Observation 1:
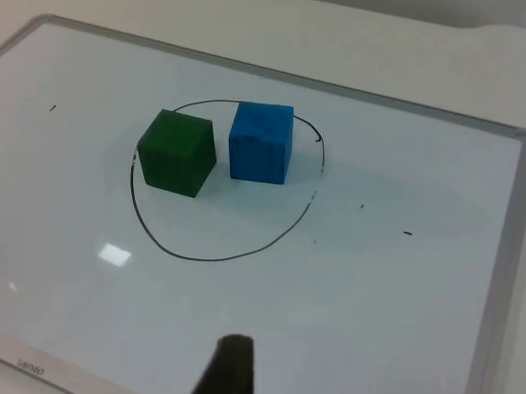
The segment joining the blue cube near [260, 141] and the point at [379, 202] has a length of 11.7 cm.
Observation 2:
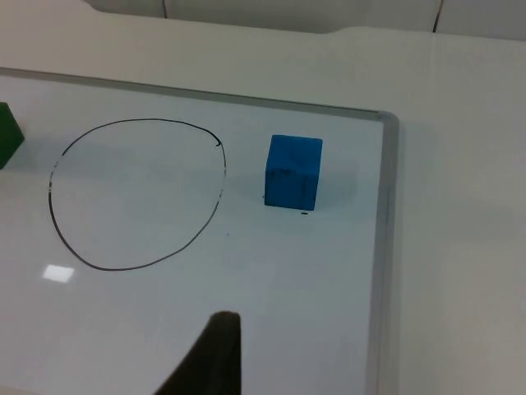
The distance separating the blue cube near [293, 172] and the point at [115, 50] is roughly 36.9 cm.
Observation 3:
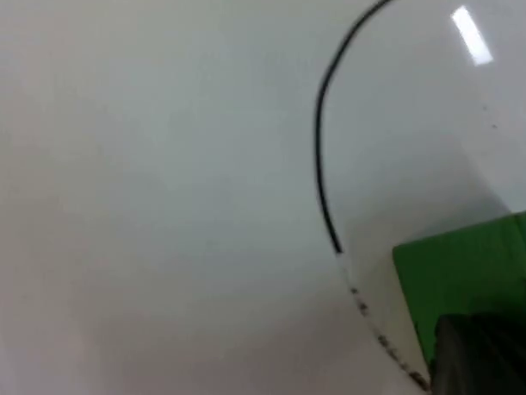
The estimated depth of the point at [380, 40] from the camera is 18.0 cm.
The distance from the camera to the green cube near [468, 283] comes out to 12.5 cm.
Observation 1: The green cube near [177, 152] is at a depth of 47.4 cm.
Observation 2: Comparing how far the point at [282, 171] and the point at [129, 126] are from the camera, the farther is the point at [129, 126].
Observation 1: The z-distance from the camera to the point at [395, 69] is 64.2 cm.
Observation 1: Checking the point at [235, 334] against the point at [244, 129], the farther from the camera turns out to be the point at [244, 129].
